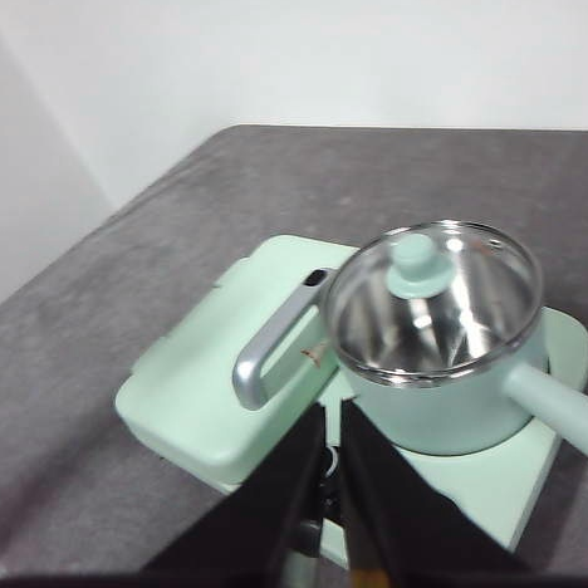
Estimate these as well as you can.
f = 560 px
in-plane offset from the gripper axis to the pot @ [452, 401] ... right: 7.8 centimeters and down: 12.9 centimeters
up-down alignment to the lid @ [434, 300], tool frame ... down: 8.0 centimeters
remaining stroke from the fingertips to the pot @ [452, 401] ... 20.6 centimeters
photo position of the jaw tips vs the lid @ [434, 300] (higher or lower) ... lower
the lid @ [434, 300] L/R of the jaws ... right
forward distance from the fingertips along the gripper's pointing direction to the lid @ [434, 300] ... 25.7 centimeters
